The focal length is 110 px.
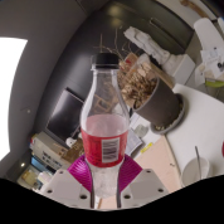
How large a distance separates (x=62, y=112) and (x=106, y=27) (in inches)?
101.67

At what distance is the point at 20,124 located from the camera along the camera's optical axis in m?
2.318

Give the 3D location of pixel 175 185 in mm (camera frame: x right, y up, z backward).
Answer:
(222, -249, -256)

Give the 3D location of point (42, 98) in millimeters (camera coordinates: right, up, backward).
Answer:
(-2099, 401, -2823)

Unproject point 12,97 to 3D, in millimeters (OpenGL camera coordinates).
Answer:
(-2069, 302, -1535)

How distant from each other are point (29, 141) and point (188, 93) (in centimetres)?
464.2

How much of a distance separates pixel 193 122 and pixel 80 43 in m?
2.883

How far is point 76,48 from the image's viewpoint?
2.360m

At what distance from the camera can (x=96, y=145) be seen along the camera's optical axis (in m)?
0.091

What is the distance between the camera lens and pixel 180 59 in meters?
1.637

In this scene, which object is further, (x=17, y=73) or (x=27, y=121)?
(x=27, y=121)

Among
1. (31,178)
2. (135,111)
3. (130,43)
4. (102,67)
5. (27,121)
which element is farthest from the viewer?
(31,178)

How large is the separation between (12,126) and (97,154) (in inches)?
124.64

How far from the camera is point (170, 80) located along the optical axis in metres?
0.772

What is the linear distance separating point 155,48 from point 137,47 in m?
0.577

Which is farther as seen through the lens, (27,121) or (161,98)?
(27,121)

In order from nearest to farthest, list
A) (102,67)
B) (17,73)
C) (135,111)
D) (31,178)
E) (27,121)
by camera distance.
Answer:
(102,67)
(135,111)
(17,73)
(27,121)
(31,178)

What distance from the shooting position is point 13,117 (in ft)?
6.085

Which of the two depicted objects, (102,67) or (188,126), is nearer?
(102,67)

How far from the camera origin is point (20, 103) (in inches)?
77.16

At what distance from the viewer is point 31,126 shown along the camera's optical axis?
3109 mm

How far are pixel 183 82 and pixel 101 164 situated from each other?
2.202m

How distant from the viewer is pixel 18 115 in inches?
80.34
